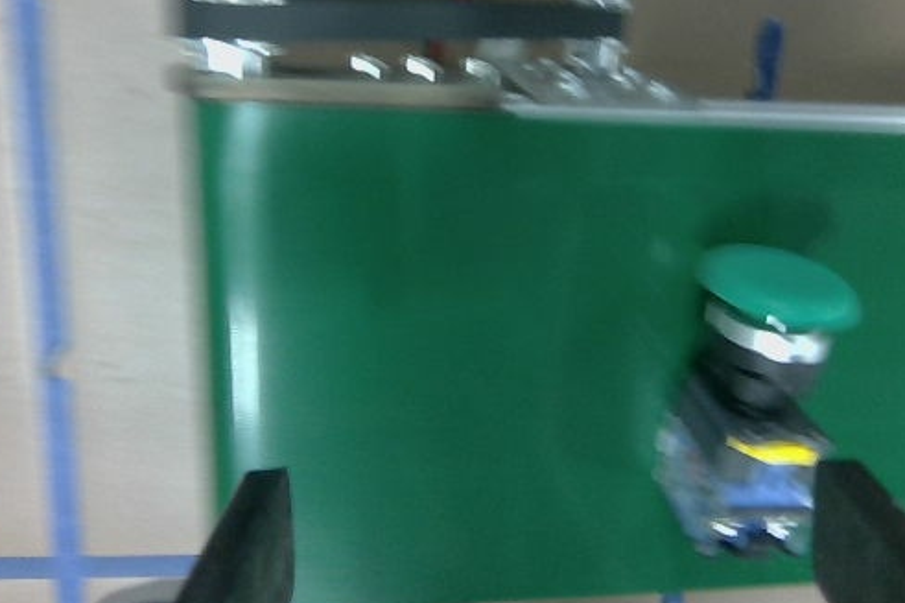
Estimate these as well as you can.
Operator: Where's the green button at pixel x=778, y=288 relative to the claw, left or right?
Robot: For the green button at pixel x=778, y=288, it's right.
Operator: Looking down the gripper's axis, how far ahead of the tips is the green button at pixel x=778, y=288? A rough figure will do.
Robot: It's 7 cm.
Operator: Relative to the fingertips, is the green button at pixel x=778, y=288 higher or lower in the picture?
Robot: In the picture, the green button at pixel x=778, y=288 appears higher than the fingertips.
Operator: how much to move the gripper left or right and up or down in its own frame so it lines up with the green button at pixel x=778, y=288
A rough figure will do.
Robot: It's 7 cm right and 2 cm up.
